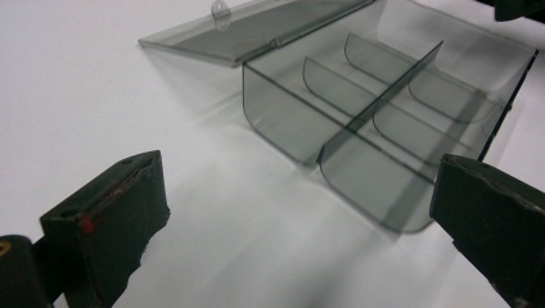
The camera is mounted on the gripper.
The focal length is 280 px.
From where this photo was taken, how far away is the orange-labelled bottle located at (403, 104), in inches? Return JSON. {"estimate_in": null}
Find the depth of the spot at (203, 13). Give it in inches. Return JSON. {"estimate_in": 11.0}
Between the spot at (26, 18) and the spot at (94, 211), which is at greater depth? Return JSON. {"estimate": "spot at (26, 18)"}
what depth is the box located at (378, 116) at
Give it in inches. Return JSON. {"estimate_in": 7.8}
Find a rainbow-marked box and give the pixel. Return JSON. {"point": null}
